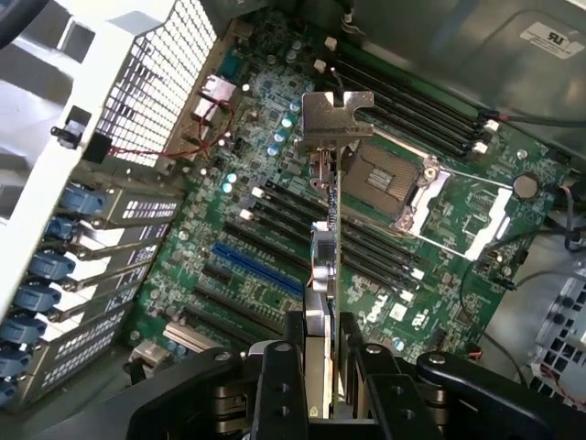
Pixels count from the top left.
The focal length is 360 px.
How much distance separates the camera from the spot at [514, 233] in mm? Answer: The spot at [514, 233] has a depth from the camera of 305 mm.
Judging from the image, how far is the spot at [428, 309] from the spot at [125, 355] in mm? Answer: The straight-line distance between the spot at [428, 309] and the spot at [125, 355] is 269 mm.
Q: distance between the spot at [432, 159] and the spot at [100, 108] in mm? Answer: The distance separating the spot at [432, 159] and the spot at [100, 108] is roughly 250 mm.
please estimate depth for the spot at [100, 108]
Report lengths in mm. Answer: The spot at [100, 108] has a depth from the camera of 162 mm.
